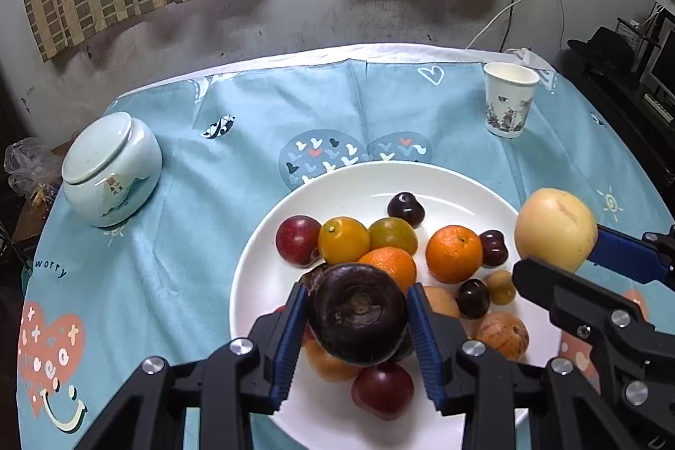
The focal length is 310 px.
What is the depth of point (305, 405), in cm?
17.7
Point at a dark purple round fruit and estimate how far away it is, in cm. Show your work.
Location: (404, 207)
Edges: (390, 200), (424, 216)
Size in pixels = sqrt((424 - 390)**2 + (216 - 200)**2) = 38 px
True size ~ 3.2 cm
Depth = focal length * true size / size in pixels = 310 * 3.2 / 38 = 26.1 cm
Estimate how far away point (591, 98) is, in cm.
83.1
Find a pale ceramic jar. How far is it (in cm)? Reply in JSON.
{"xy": [113, 162], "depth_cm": 23.3}
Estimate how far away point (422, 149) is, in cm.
33.3
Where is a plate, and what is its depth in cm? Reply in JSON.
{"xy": [319, 413], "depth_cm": 17.4}
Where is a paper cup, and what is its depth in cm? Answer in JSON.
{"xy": [511, 84], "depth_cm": 29.2}
